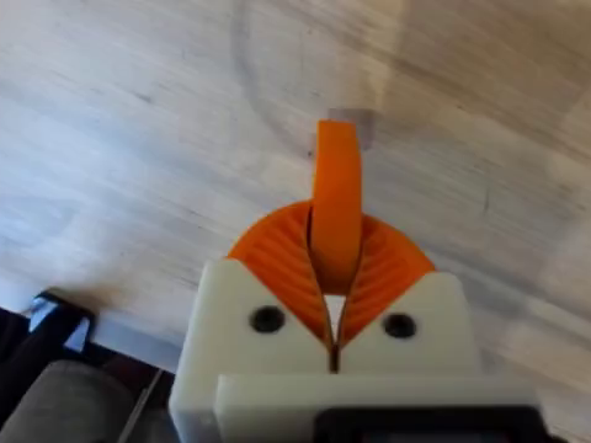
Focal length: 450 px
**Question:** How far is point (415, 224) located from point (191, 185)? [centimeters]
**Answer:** 14.5 cm

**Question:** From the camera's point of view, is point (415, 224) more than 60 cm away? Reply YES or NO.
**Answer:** NO

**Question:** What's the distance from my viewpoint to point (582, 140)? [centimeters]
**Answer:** 23.3 cm

